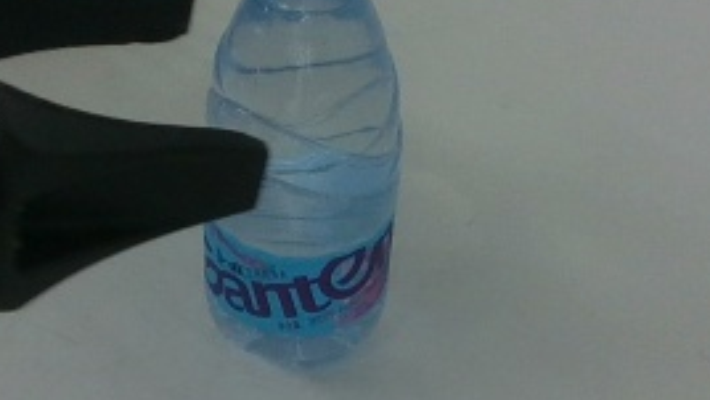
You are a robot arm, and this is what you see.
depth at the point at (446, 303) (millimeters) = 440
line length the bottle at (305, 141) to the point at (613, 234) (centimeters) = 18
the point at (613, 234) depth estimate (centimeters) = 47
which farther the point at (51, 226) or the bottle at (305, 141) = bottle at (305, 141)
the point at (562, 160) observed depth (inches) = 20
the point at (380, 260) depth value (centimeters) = 39
